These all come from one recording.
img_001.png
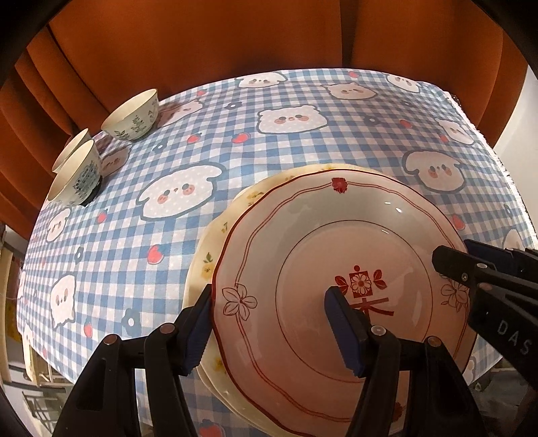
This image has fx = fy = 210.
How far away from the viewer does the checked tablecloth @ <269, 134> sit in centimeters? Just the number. 25.5
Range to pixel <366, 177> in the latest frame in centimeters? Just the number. 13.9
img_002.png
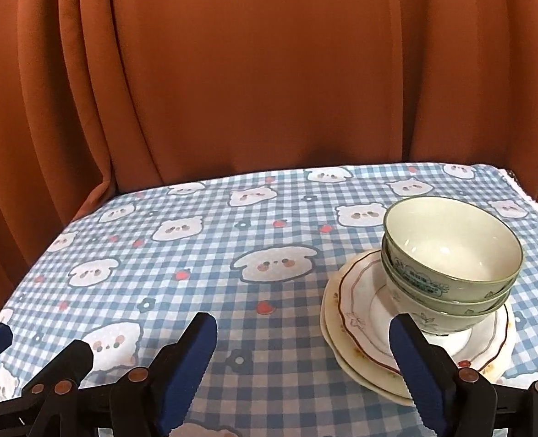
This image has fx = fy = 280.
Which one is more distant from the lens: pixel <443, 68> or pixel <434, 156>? pixel <434, 156>
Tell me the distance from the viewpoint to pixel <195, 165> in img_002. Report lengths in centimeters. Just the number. 67.5
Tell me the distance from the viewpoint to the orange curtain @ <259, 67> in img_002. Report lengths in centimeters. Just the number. 54.0
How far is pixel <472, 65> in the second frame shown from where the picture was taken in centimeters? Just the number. 46.9
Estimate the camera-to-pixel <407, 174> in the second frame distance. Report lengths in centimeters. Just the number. 60.1
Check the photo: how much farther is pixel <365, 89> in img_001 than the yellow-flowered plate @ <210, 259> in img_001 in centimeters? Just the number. 18.1
